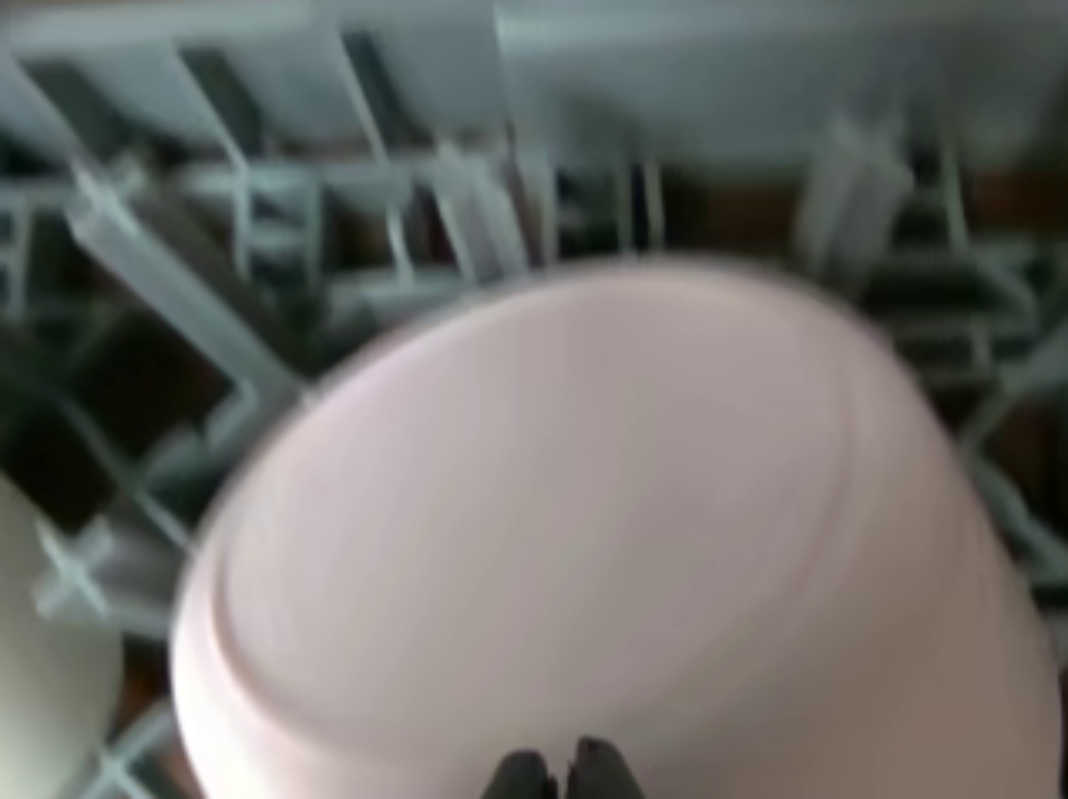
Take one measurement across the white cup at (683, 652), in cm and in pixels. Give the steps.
True size ≈ 10.6 cm
Opposite edges: (176, 632), (1052, 668)
Size in pixels = √((1052 − 176)² + (668 − 632)²) = 877 px
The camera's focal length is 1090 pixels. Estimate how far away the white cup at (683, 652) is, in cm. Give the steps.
Depth = focal length × true size / size in pixels = 1090 × 10.6 / 877 = 13.2 cm
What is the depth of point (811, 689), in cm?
11.3
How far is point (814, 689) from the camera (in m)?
0.113
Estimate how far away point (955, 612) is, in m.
0.119
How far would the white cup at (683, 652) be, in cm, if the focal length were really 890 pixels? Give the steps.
Depth = focal length × true size / size in pixels = 890 × 10.6 / 877 = 10.8 cm
